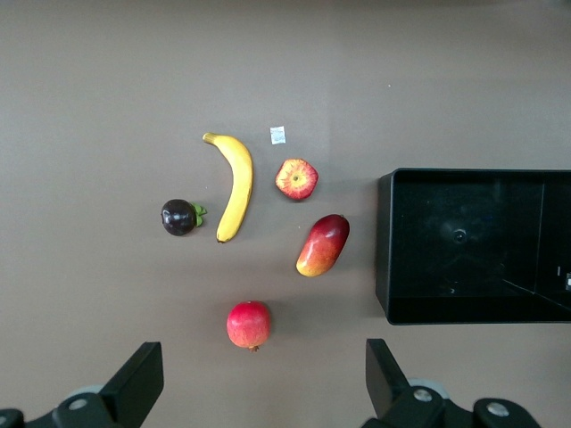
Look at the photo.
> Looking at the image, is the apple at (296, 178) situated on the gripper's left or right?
right
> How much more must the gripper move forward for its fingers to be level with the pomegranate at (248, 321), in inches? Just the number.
16.0
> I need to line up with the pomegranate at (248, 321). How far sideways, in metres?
left 0.058
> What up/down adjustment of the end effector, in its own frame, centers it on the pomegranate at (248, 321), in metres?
down 0.149
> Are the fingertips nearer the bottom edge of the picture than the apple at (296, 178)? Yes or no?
yes
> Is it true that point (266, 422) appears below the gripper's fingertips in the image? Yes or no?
yes
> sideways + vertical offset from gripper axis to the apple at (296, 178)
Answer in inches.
right 0.9 and up 3.6
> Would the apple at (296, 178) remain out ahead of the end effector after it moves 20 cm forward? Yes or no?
yes
